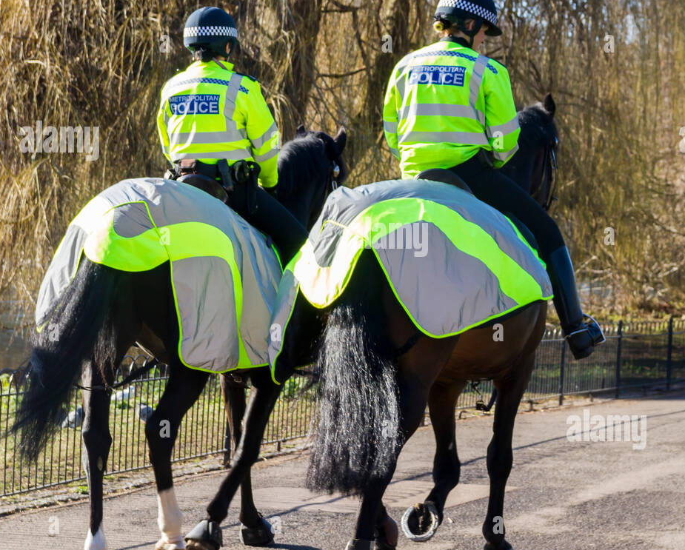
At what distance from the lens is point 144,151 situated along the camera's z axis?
1162cm

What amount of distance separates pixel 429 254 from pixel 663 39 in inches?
401

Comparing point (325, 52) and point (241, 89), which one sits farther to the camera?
point (325, 52)

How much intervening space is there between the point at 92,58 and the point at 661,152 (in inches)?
418

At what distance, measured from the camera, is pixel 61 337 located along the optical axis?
15.6 feet

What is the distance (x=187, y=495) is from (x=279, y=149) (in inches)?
106

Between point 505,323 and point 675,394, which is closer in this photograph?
point 505,323

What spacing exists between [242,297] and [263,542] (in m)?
1.68

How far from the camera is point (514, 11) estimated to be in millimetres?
12508

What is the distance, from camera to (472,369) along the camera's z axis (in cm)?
519

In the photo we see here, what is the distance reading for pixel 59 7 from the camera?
1166cm

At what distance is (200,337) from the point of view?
4939 millimetres

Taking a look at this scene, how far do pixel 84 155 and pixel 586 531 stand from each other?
770 cm

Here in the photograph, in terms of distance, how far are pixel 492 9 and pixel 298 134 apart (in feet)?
5.39

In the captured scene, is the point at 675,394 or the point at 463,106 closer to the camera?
the point at 463,106

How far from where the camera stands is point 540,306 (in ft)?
17.3

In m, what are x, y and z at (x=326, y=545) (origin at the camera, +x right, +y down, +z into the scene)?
(-0.09, 1.60, 5.98)

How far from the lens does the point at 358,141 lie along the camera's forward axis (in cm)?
1199

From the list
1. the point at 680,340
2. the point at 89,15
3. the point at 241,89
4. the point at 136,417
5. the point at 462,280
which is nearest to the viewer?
the point at 462,280

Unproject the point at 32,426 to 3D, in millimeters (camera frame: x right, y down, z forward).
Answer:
(-1451, 712, 4811)

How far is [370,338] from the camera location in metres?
4.61

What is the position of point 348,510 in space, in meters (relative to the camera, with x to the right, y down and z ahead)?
(0.04, 1.60, 6.85)

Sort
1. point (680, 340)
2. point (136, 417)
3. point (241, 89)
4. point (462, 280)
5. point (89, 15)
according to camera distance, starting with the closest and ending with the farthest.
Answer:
point (462, 280)
point (241, 89)
point (136, 417)
point (89, 15)
point (680, 340)
